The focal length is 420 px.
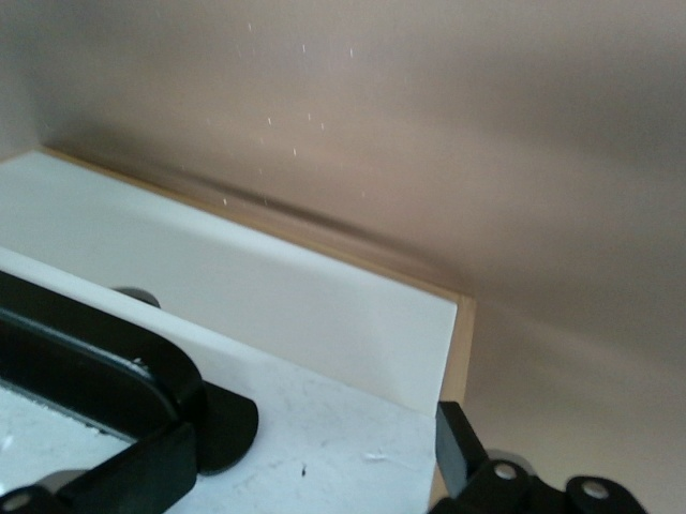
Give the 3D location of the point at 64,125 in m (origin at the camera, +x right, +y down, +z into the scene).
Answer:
(-0.197, -0.093, 0.289)

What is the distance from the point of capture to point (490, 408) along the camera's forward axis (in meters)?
0.31

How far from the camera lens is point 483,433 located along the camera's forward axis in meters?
0.33

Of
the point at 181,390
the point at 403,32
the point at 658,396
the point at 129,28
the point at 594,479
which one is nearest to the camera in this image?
the point at 594,479

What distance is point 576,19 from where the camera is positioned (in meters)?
0.17

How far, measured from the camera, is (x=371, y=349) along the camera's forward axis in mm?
214

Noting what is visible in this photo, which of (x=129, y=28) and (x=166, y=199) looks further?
(x=166, y=199)

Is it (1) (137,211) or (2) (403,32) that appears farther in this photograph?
(1) (137,211)

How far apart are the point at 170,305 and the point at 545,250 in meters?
0.20

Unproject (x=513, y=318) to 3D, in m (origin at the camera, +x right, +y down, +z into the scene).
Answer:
(0.106, 0.038, 0.260)

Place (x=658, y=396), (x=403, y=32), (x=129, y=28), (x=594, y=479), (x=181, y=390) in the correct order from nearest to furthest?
(x=594, y=479) → (x=181, y=390) → (x=403, y=32) → (x=129, y=28) → (x=658, y=396)

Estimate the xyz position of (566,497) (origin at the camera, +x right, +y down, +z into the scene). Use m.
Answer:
(0.052, 0.057, 0.097)

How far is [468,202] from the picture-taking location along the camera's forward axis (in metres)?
0.23

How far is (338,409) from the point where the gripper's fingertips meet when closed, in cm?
1.2

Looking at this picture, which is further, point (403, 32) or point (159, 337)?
point (403, 32)

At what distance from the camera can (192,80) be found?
23.8 centimetres

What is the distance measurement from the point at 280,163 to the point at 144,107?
95 millimetres

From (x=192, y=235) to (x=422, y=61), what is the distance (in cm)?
16.6

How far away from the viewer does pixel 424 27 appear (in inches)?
7.34

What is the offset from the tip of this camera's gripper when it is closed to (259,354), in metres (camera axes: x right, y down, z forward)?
(-0.027, -0.017, 0.021)

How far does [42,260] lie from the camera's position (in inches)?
8.71

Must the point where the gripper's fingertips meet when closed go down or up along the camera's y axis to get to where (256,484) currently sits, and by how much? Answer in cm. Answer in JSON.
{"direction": "down", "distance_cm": 2.1}

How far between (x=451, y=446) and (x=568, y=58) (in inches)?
6.49

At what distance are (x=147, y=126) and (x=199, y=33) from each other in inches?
3.01

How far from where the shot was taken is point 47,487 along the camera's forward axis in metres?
0.10

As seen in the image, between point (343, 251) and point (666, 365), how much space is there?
206 mm

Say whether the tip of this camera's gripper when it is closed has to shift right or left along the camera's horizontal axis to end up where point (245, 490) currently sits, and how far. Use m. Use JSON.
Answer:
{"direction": "left", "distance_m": 0.024}
